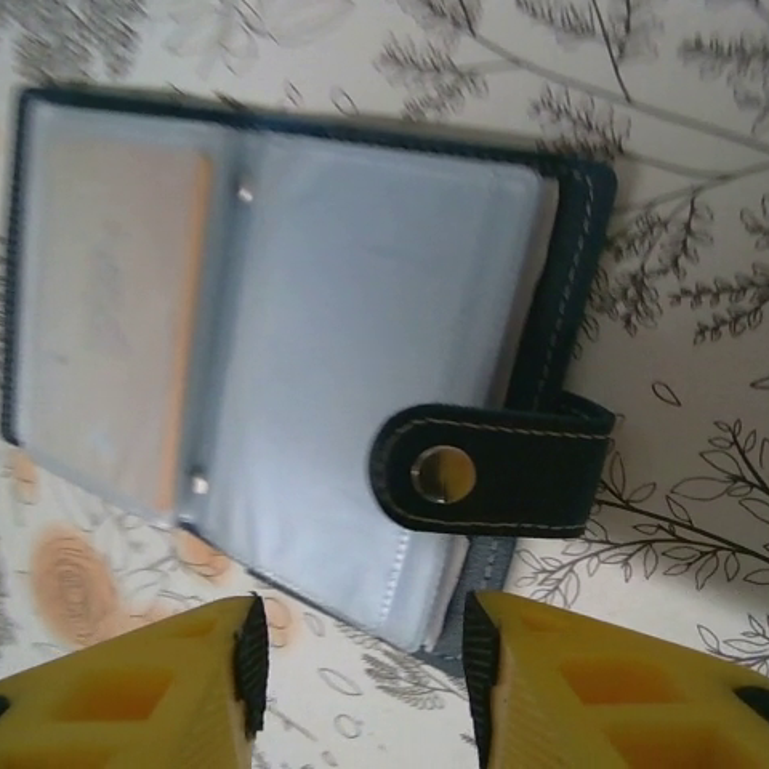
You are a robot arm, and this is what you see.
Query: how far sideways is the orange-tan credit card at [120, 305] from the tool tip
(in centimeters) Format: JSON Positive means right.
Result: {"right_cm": -6.0}
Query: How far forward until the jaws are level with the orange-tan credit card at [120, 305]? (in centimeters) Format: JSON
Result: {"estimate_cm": 8.0}
